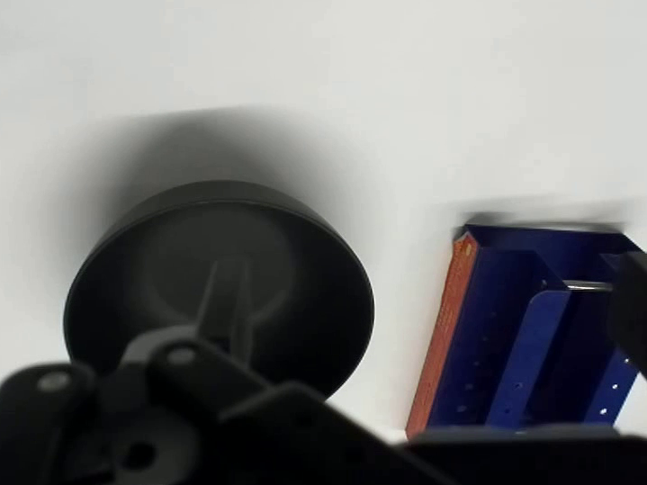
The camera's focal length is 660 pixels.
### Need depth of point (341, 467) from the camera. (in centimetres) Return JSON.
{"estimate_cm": 7.8}

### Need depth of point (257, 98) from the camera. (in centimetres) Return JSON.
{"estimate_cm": 36.6}

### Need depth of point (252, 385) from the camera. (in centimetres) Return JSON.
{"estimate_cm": 10.0}

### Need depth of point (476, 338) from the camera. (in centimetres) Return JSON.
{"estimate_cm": 41.5}

